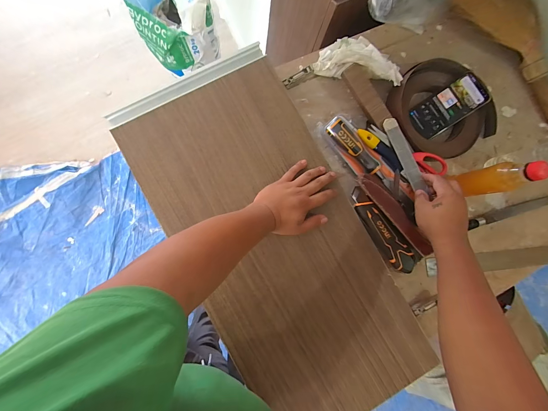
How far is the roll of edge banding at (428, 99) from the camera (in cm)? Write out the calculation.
Edge pixels: (415, 64), (470, 149)
Actual size ≈ 22.2 cm
Apparent size = √((470 - 415)² + (149 - 64)²) = 101 px
Focal length ≈ 250 px
Depth = focal length · actual size / apparent size = 250 · 22.2 / 101 = 55.0 cm
